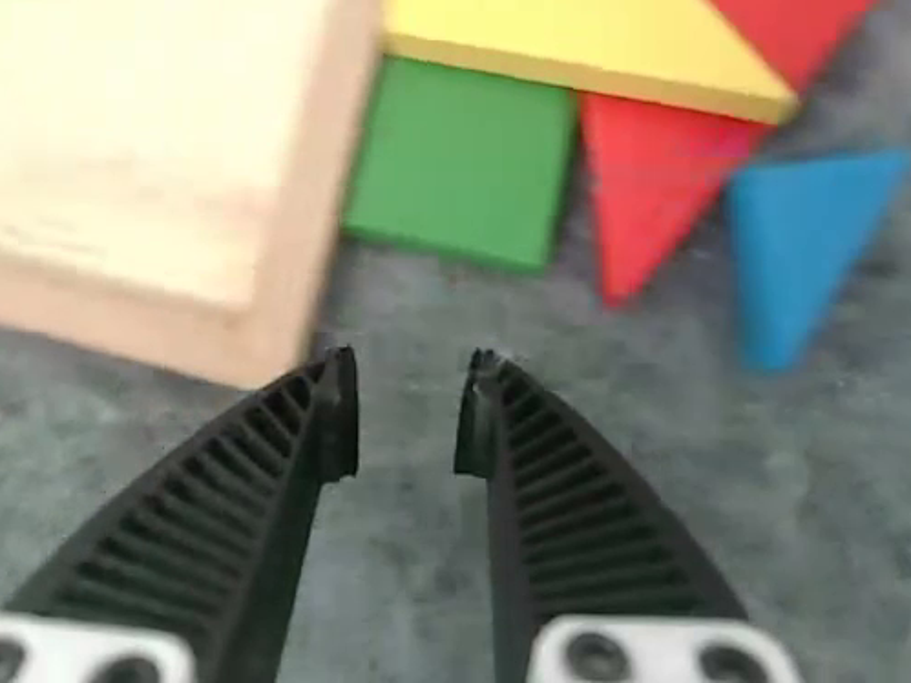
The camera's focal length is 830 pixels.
Operator: What's the actual width across the green square @ <462, 159>, in metres?
Robot: about 0.04 m
Operator: How far is the green square @ <462, 159> from me, looking through this camera, in metres?
Robot: about 0.15 m
Operator: What's the range from the camera to the small light blue triangle @ <800, 236>, in metres?
Robot: about 0.14 m
